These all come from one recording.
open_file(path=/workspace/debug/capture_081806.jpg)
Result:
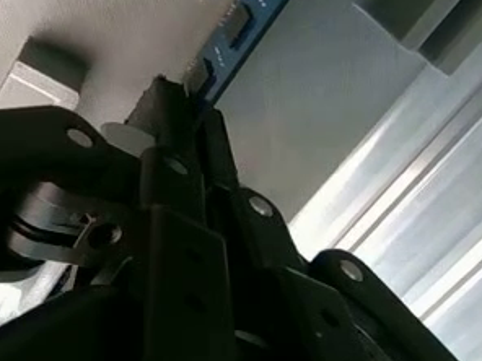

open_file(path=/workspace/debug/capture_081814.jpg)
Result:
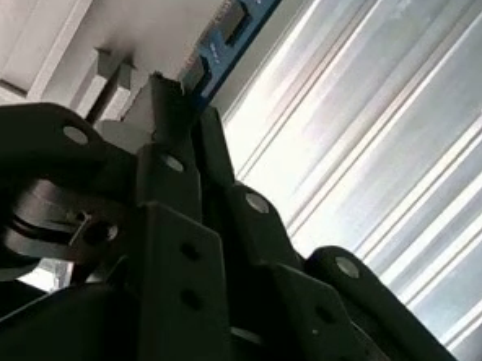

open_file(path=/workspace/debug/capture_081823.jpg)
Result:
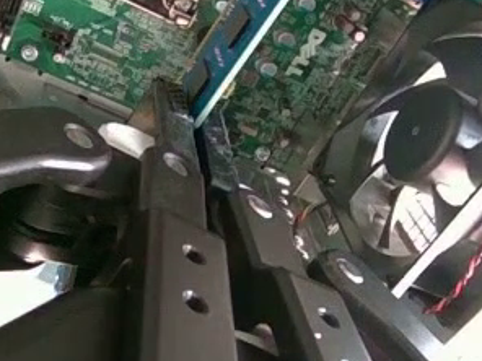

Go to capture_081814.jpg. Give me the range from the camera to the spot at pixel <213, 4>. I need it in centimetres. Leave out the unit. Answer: 25.2
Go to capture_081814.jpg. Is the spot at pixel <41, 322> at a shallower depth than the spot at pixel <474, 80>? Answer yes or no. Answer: Yes.
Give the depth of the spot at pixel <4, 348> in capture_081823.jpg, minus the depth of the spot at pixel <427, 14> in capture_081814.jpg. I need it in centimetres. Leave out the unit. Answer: -20.0
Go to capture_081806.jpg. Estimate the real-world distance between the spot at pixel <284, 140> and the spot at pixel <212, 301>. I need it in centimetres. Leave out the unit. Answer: 9.6
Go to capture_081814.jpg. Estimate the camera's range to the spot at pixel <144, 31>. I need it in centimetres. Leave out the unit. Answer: 25.3
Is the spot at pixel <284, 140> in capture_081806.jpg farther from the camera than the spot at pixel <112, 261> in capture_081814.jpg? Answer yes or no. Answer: Yes.
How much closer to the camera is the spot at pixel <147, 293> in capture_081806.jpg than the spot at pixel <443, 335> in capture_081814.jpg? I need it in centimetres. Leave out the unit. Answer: 29.0
